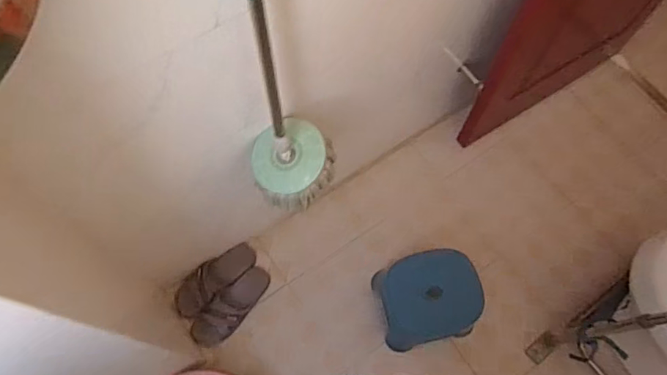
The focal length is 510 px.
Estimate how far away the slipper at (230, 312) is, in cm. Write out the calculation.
Edges: (263, 268), (198, 345)
Physical span parallel to the image plane ≈ 28.7 cm
Span in pixels = √((263 − 198)² + (345 − 268)²) = 101 px
Distance = focal length × physical span / span in pixels = 510 × 28.7 / 101 = 144.9 cm
